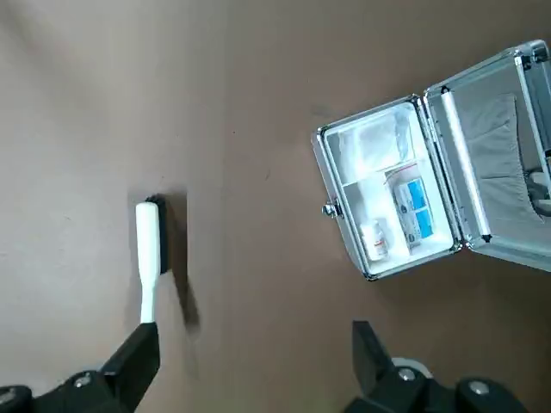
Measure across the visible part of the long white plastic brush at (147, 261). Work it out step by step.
Actual size ≈ 4.2 cm
Edges: (137, 262), (160, 261)
Apparent size = √((160 - 137)² + (262 - 261)²) = 23 px
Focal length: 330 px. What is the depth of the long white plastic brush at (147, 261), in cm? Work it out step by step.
Distance from the camera = focal length · actual size / apparent size = 330 · 4.2 / 23 = 60.3 cm
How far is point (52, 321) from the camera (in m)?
0.647
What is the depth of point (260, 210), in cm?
62.1
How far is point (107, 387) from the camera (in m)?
0.101
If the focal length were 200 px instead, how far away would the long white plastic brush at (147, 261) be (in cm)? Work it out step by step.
Distance from the camera = focal length · actual size / apparent size = 200 · 4.2 / 23 = 36.5 cm
